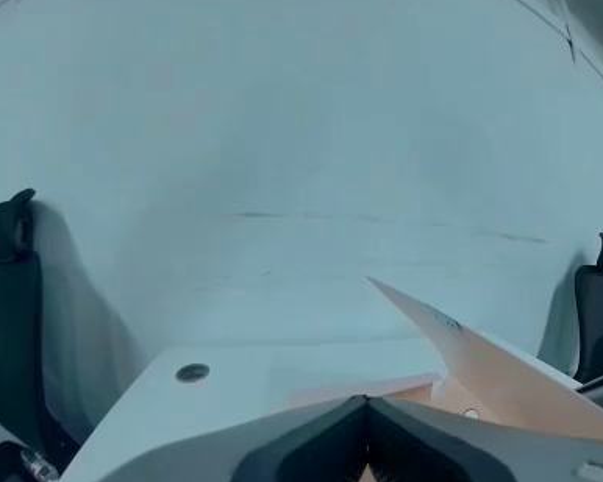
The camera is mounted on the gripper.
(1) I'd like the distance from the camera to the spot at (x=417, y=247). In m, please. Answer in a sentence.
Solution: The distance between the lens and the spot at (x=417, y=247) is 0.572m.
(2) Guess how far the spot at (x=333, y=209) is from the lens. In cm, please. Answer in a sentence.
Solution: Seen from the camera, the spot at (x=333, y=209) lies at a depth of 57.0cm.
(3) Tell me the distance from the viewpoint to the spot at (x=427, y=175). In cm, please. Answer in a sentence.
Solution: In this image, the depth of the spot at (x=427, y=175) is roughly 56.9cm.
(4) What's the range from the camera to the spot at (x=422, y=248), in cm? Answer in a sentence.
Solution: The distance from the camera to the spot at (x=422, y=248) is 57.2cm.
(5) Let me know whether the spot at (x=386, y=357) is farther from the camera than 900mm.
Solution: no
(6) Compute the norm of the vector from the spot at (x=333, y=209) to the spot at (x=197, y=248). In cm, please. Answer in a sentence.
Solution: The estimated distance from the spot at (x=197, y=248) to the spot at (x=333, y=209) is 33.3cm.
